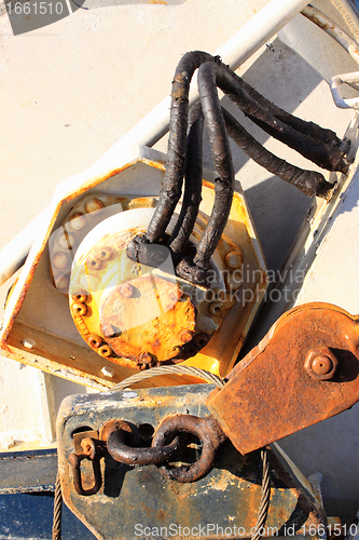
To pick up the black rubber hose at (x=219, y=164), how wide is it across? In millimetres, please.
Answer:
32 mm or so.
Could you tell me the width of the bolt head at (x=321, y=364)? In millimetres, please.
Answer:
49 mm
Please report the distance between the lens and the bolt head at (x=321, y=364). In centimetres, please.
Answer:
The camera is 92.3 cm from the bolt head at (x=321, y=364).
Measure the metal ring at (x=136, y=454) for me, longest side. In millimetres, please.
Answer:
128 mm, roughly.
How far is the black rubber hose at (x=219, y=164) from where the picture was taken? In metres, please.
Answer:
I'd say 1.092 m.
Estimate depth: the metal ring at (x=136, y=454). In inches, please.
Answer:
I'd say 38.5 in.
